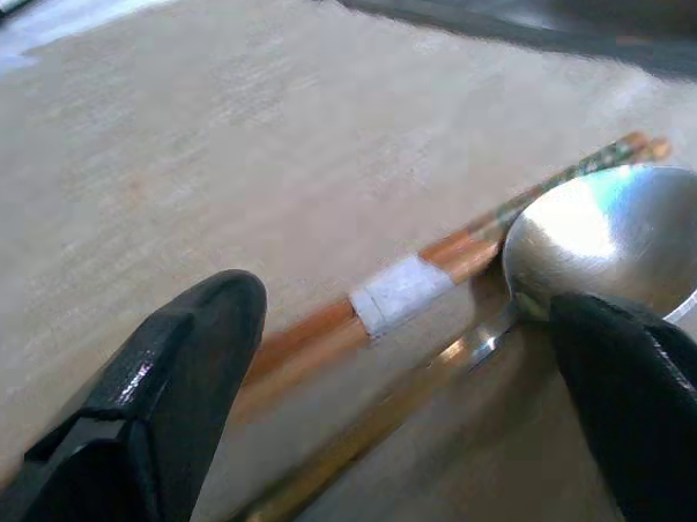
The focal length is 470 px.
**please estimate depth for the spoon seen at (612, 240)
(in centimeters) Answer in JSON.**
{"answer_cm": 12}

**please estimate depth for the point at (350, 312)
(in centimeters) Answer in JSON.**
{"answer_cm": 12}

**please estimate depth for the chopsticks seen at (369, 308)
(in centimeters) Answer in JSON.**
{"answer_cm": 12}

**please estimate depth for the point at (210, 195)
(in centimeters) Answer in JSON.**
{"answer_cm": 16}

